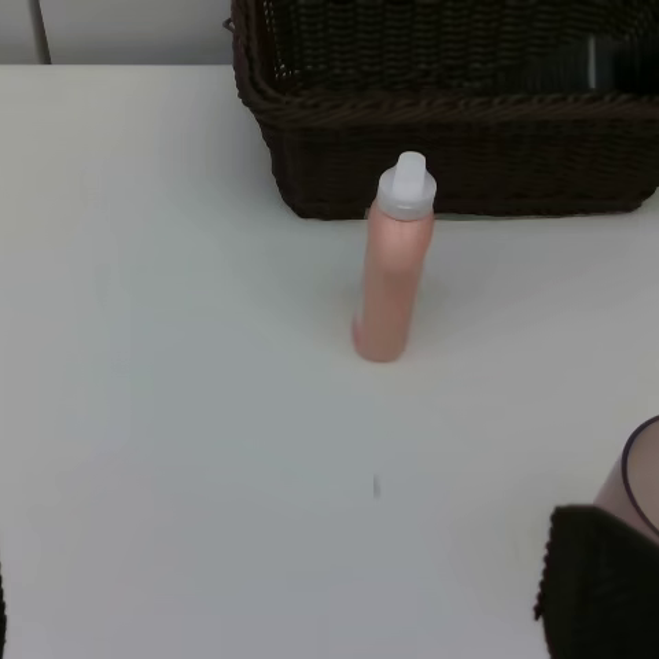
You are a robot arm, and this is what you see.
Q1. From the camera's view, which side of the mauve cup, right or left, is nearer to the gripper?
A. right B. left
A1. B

Q2. For an observer opposite the camera and looking at it, does the pink bottle at <401, 212> appear to the right of the mauve cup?
A. yes B. no
A2. A

Q3. After a quarter turn clockwise of the image, which of the mauve cup or the pink bottle at <401, 212> lies closer to the right edge?
A. the mauve cup B. the pink bottle
A3. B

Q4. If the picture were flipped upside down, would the pink bottle at <401, 212> be above the mauve cup?
A. yes B. no
A4. B

Q5. Which gripper side, right or left, should face away from the pink bottle at <401, 212> for a sideways push, as the camera sees it?
A. right B. left
A5. B

